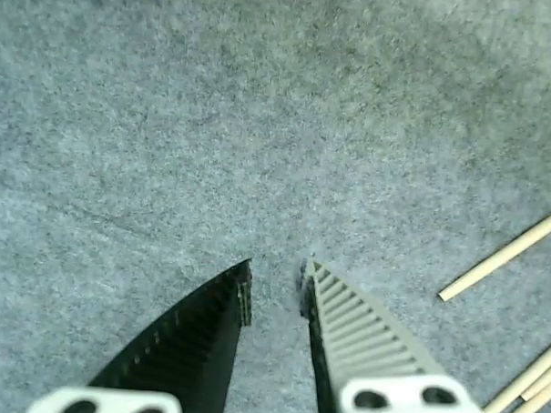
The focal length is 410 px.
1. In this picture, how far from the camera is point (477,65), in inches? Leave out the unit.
6.5
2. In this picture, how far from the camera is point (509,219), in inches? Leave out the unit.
7.1
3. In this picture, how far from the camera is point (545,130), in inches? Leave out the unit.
6.8
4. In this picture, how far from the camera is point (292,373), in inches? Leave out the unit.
7.7
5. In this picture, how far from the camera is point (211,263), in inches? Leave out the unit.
7.1
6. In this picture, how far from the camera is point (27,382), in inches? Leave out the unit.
7.5
